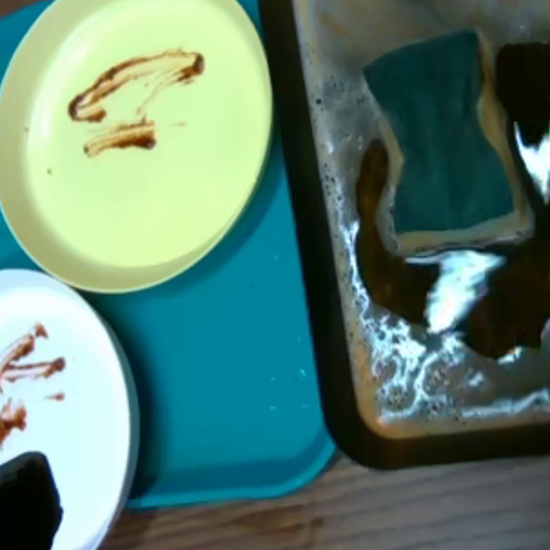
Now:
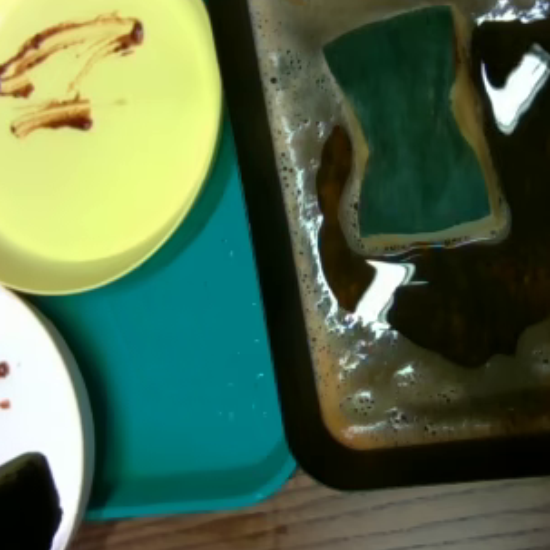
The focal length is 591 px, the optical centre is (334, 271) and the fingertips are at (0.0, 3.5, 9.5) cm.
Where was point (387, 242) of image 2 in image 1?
[419, 241]
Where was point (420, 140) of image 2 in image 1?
[449, 145]
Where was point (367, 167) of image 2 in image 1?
[402, 174]
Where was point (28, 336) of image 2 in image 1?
[85, 333]
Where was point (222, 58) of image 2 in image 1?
[274, 82]
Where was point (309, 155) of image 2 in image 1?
[349, 165]
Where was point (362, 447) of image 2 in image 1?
[395, 436]
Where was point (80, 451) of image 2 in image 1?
[126, 441]
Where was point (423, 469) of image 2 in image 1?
[454, 451]
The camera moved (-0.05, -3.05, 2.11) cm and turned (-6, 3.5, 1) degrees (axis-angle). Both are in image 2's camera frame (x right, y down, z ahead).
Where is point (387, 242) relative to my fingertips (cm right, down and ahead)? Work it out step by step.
In image 1: (419, 241)
Lens distortion: small
Without the rotation = (419, 241) rotated by (6, -3.5, -1) degrees = (382, 178)
Disparity in y = 178 − 242 = -64 px
Pixels from centre = 178 − 271 = -93 px
Depth = (focal length × move down − pixels from centre × move ahead) / disparity = (591 × (-3.05) − (-93) × 2.11) / (-64) = (-1802.55 − (-196.23)) / (-64) = -1606.32 / (-64) = 25.1 cm
Right of the camera = (x − centre x) × depth / focal length = (387 − 334) × 25.1 / 591 = 2.3 cm
Down from the camera = (y − centre y) × depth / focal length = (242 − 271) × 25.1 / 591 = -1.2 cm
Offset = (right, down, depth) − fingertips = (2.3, -1.2, 25.1) − (0.0, 3.5, 9.5) = (2.3, -4.7, 15.6) cm
Between the fingers? no
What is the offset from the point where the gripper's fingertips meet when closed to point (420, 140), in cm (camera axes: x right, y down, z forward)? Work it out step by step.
In image 1: (449, 145)
Lens distortion: small
Without the rotation = (449, 145) rotated by (6, -3.5, -1) degrees = (412, 78)
Disparity in y = 78 − 140 = -62 px
Pixels from centre = 78 − 271 = -193 px
Depth = (focal length × move down − pixels from centre × move ahead) / disparity = (591 × (-3.05) − (-193) × 2.11) / (-62) = (-1802.55 − (-407.23)) / (-62) = -1395.32 / (-62) = 22.5 cm
Right of the camera = (x − centre x) × depth / focal length = (420 − 334) × 22.5 / 591 = 3.3 cm
Down from the camera = (y − centre y) × depth / focal length = (140 − 271) × 22.5 / 591 = -5.0 cm
Offset = (right, down, depth) − fingertips = (3.3, -5.0, 22.5) − (0.0, 3.5, 9.5) = (3.3, -8.5, 13.0) cm
Between the fingers? no
